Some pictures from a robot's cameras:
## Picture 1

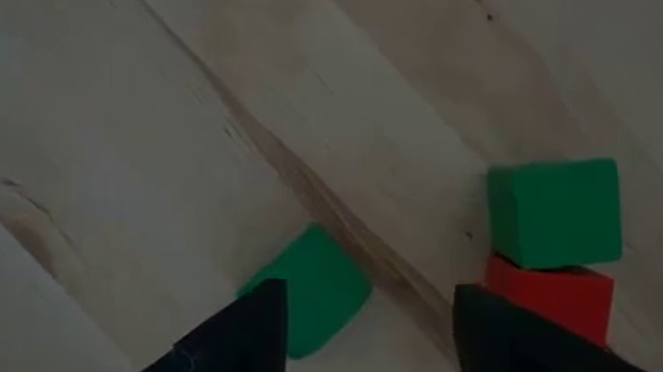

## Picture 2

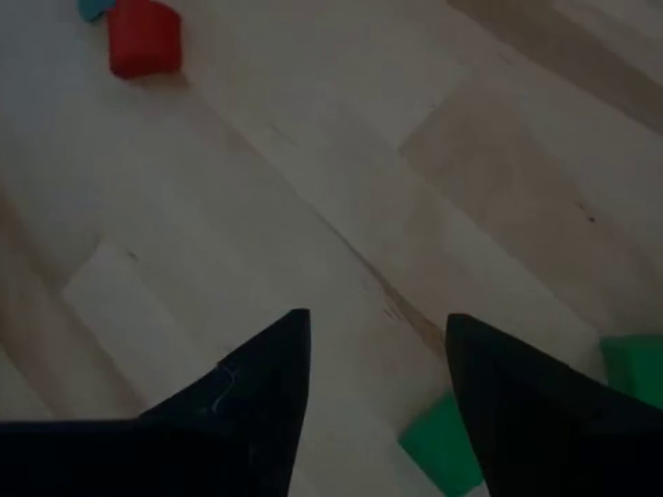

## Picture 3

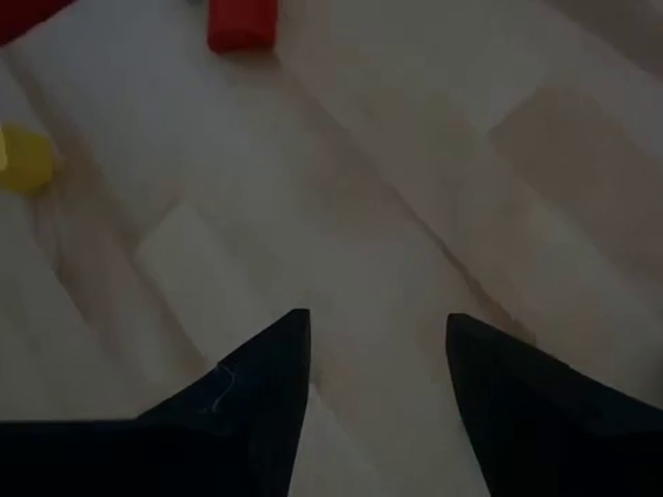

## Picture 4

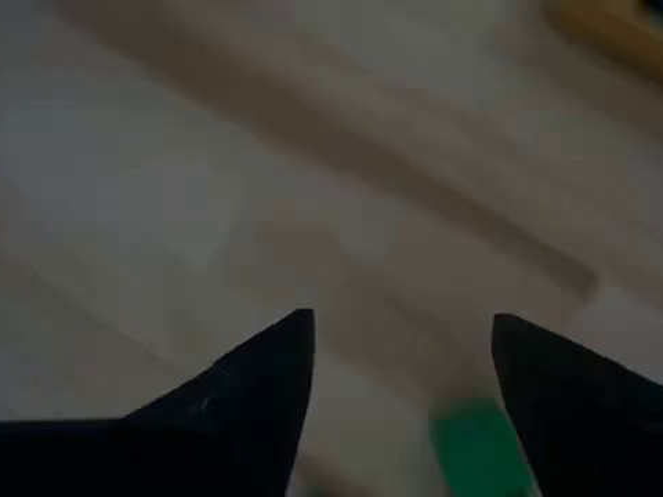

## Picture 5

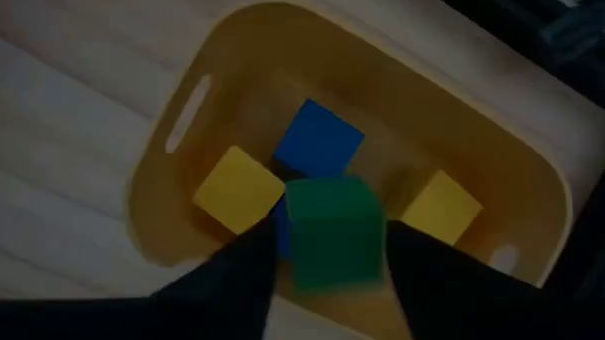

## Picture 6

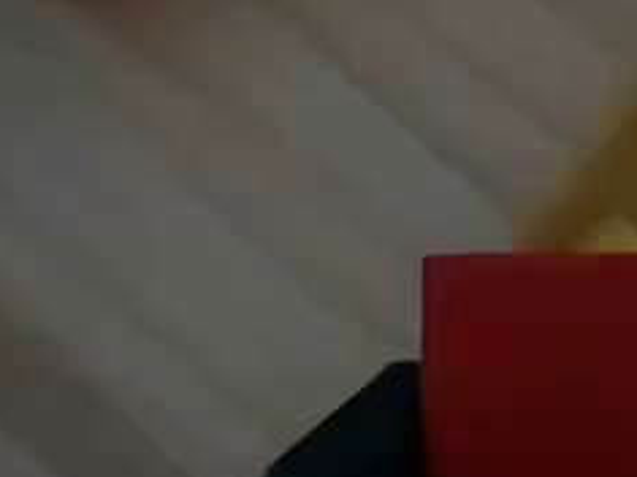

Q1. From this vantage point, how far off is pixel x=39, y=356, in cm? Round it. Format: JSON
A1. {"value_cm": 27}

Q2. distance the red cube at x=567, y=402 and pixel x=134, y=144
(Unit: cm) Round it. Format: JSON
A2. {"value_cm": 21}

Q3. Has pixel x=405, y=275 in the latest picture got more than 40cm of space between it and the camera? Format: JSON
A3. {"value": false}

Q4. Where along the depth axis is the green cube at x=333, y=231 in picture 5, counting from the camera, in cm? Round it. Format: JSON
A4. {"value_cm": 11}

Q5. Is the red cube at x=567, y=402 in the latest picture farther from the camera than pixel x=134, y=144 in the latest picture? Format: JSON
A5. {"value": false}

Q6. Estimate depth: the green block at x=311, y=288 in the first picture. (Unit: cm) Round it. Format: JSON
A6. {"value_cm": 18}

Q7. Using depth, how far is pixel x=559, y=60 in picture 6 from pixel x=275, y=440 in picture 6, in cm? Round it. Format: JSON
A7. {"value_cm": 14}

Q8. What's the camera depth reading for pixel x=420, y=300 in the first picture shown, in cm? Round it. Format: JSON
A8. {"value_cm": 19}

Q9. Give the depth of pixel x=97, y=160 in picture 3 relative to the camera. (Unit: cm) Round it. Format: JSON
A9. {"value_cm": 28}

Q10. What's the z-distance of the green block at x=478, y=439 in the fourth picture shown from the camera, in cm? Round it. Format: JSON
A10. {"value_cm": 16}

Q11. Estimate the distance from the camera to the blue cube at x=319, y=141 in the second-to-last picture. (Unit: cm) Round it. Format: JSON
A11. {"value_cm": 14}

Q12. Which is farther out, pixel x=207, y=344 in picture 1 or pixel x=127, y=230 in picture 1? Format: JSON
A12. {"value": "pixel x=127, y=230 in picture 1"}

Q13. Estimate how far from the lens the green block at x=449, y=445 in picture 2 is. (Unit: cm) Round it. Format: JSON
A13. {"value_cm": 18}

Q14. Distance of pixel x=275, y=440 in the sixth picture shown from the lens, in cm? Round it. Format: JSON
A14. {"value_cm": 26}

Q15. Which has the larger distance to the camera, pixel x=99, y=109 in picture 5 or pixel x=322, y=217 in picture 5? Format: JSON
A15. {"value": "pixel x=99, y=109 in picture 5"}

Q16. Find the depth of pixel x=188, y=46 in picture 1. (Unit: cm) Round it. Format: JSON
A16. {"value_cm": 19}

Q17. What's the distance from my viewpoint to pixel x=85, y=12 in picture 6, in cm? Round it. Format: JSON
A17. {"value_cm": 29}

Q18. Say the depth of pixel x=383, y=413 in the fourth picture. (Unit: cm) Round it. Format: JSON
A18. {"value_cm": 20}

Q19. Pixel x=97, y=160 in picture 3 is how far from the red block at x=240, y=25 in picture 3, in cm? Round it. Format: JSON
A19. {"value_cm": 12}

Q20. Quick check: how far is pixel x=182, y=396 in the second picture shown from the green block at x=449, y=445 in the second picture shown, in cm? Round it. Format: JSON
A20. {"value_cm": 15}

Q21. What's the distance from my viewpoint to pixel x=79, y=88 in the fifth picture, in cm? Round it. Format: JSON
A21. {"value_cm": 16}

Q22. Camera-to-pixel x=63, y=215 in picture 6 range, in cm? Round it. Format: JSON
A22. {"value_cm": 28}

